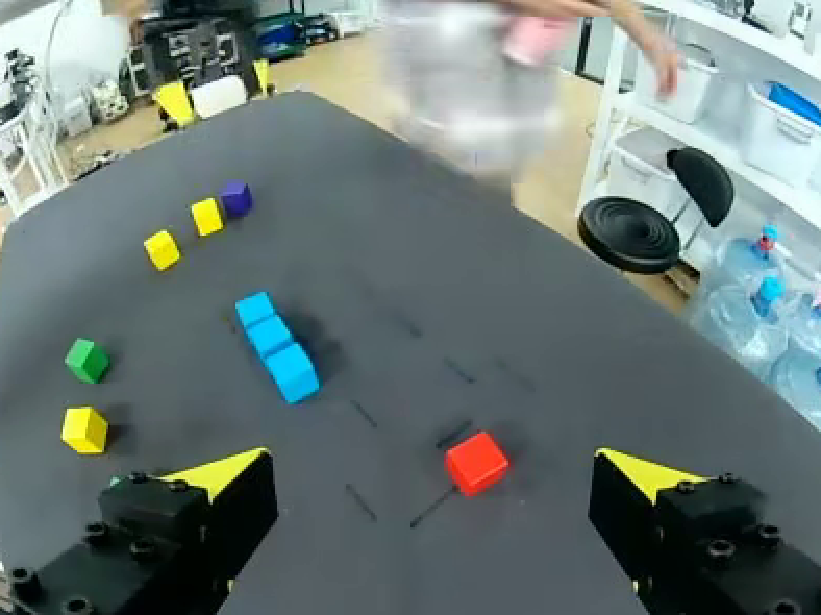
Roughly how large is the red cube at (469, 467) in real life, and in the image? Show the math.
Real size ≈ 3.6 cm
Edges: (453, 478), (499, 448)
Size in the image = √((499 - 453)² + (478 - 448)²) = 55 px
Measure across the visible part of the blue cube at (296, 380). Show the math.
Real size ≈ 4.3 cm
Edges: (281, 349), (305, 398)
Size in the image = √((305 - 281)² + (398 - 349)²) = 55 px
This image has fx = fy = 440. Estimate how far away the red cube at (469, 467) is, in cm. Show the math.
Depth = focal length × real size / size in the image = 440 × 3.6 / 55 = 28.8 cm
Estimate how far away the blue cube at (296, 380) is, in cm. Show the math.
Depth = focal length × real size / size in the image = 440 × 4.3 / 55 = 34.4 cm
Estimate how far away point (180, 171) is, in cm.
58.3
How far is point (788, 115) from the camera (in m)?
0.874
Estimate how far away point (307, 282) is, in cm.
42.7
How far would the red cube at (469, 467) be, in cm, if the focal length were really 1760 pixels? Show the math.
Depth = focal length × real size / size in the image = 1760 × 3.6 / 55 = 115.2 cm
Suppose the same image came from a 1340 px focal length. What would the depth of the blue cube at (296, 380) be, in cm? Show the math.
Depth = focal length × real size / size in the image = 1340 × 4.3 / 55 = 104.8 cm
